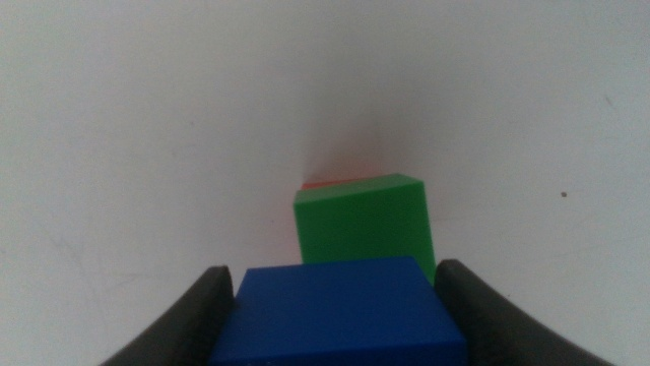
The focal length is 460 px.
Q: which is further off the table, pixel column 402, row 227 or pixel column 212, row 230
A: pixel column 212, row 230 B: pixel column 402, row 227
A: B
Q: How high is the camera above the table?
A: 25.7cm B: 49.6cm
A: A
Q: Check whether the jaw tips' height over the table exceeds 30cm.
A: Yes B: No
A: B
